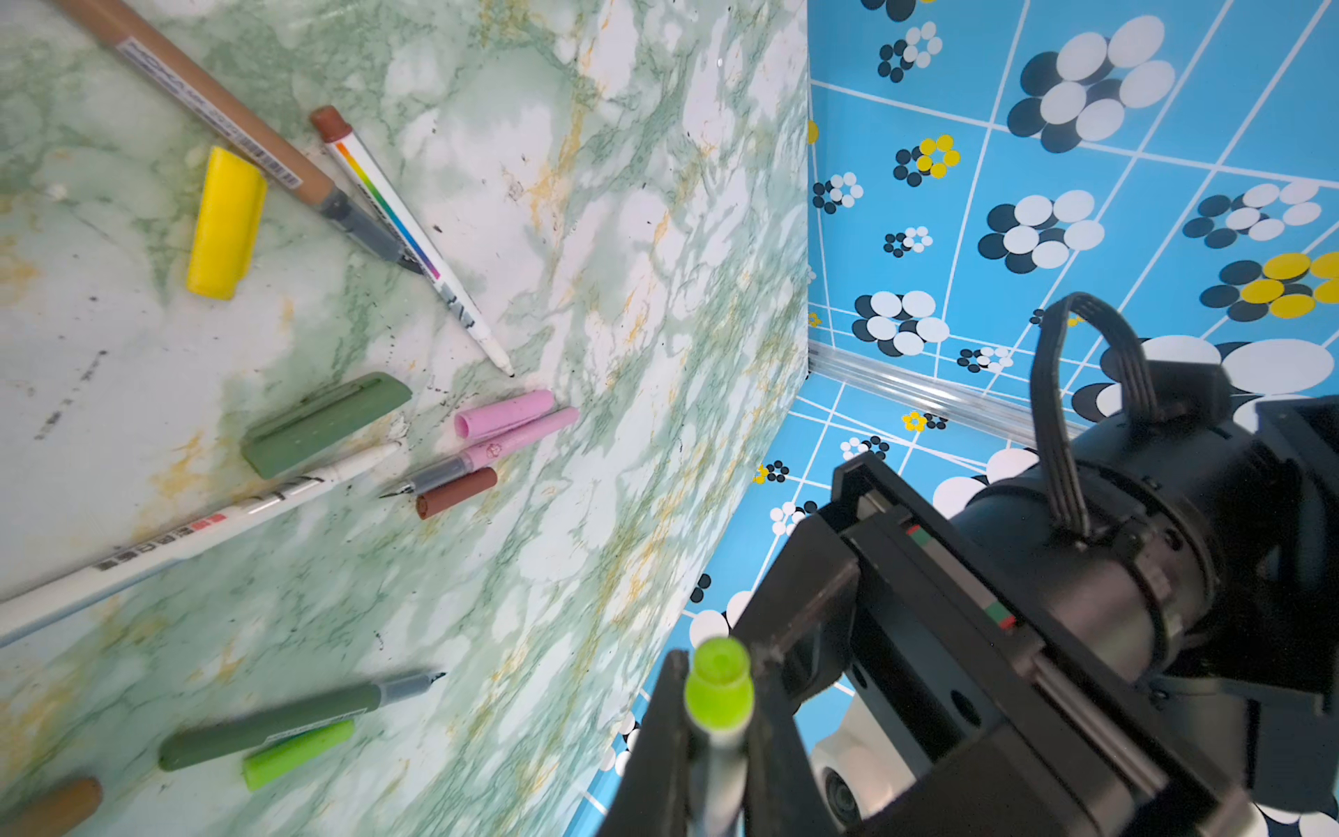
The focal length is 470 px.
(1) After mirroring the image horizontally, which of the two has the larger x coordinate, the light green cap near (718, 690) or the brown cap near (481, 480)?
Solution: The brown cap.
(2) When the light green cap near (718, 690) and the pink cap near (481, 423) are slid together sideways, which edge of the pink cap near (481, 423) makes contact, left or right?
Solution: Right.
(3) If your eyes travel up the frame, which of the light green cap near (718, 690) or the pink cap near (481, 423) is the final one they meet?
Solution: The pink cap.
